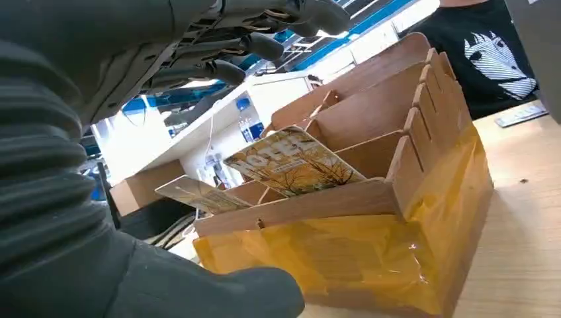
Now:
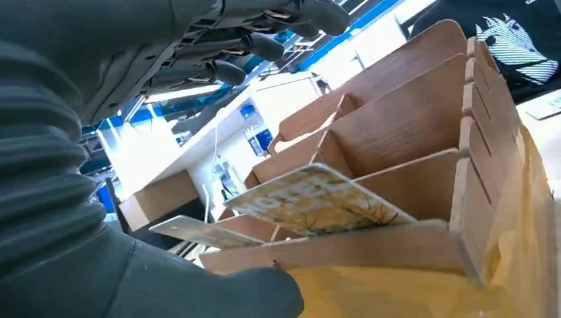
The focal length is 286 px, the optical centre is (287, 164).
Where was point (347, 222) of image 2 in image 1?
[317, 181]
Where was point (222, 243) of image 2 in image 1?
[217, 207]
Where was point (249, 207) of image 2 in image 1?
[242, 164]
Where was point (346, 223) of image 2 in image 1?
[317, 182]
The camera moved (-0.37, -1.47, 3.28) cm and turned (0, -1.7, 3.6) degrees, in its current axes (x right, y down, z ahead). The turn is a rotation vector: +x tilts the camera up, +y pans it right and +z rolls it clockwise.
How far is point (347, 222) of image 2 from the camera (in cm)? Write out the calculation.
Match in image 1: (317, 181)
Lens distortion: small
With the camera's turn undone = (317, 181) rotated by (0, 1.7, -3.6) degrees = (327, 179)
Shift in y = 179 - 222 = -43 px
Pixels from centre = 179 - 164 = 15 px
Depth = (focal length * move down - pixels from centre * move ahead) / shift = (286 * (-1.47) - 15 * 3.28) / (-43) = (-420.42 - 49.2) / (-43) = -469.62 / (-43) = 10.9 cm
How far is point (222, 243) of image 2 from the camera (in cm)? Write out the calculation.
Match in image 1: (217, 207)
Lens distortion: small
With the camera's turn undone = (217, 207) rotated by (0, 1.7, -3.6) degrees = (229, 211)
Shift in y = 211 - 243 = -32 px
Pixels from centre = 211 - 164 = 47 px
Depth = (focal length * move down - pixels from centre * move ahead) / shift = (286 * (-1.47) - 47 * 3.28) / (-32) = (-420.42 - 154.16) / (-32) = -574.58 / (-32) = 18.0 cm
